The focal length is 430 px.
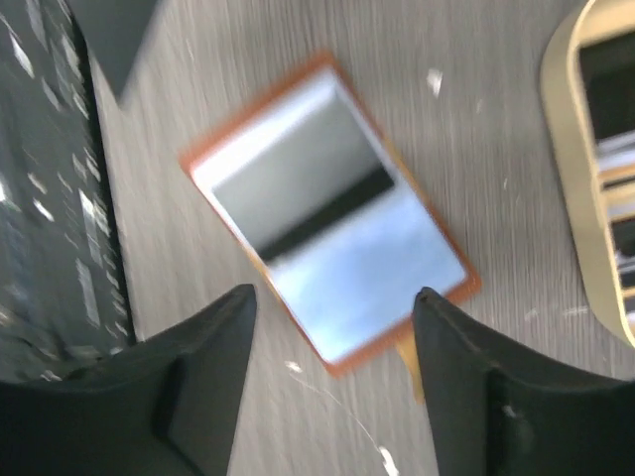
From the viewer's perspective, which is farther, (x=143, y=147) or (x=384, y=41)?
(x=143, y=147)

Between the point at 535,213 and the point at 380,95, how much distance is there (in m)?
0.108

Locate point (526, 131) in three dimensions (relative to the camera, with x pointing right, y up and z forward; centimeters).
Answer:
(11.3, 5.8, 22.6)

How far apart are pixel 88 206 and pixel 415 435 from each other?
24.2 centimetres

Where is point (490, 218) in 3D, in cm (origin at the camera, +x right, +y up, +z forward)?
(9.7, 1.1, 23.5)

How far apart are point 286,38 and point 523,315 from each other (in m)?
0.205

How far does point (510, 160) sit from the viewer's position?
22.9 centimetres

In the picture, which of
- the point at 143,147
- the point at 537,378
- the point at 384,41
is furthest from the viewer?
the point at 143,147

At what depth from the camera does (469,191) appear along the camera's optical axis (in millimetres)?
234

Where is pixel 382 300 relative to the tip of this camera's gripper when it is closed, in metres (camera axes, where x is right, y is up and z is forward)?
(0.031, -0.015, 0.088)

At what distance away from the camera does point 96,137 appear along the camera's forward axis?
0.256 m

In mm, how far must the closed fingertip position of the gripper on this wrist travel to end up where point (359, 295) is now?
92

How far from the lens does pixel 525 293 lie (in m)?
0.239

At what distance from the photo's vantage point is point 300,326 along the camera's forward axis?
9.79 inches

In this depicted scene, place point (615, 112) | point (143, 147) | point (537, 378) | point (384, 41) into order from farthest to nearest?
point (143, 147)
point (384, 41)
point (615, 112)
point (537, 378)

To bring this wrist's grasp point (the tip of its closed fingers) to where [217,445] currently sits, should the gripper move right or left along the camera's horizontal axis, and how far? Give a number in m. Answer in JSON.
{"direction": "left", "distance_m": 0.029}

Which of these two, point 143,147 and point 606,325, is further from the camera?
point 143,147

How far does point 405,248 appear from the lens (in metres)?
0.232

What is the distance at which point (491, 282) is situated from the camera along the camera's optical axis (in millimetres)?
240

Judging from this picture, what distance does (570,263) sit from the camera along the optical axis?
0.233 meters

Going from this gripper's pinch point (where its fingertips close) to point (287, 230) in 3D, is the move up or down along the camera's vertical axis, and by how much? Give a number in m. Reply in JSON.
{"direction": "up", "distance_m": 0.024}

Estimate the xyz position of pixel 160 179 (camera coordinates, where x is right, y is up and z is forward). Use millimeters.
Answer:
(-91, 34, 255)

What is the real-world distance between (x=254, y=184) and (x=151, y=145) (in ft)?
0.229

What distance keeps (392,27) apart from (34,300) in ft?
0.881

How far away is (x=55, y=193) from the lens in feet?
0.865

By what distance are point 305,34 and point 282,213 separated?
0.098 meters

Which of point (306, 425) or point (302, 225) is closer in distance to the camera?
point (302, 225)
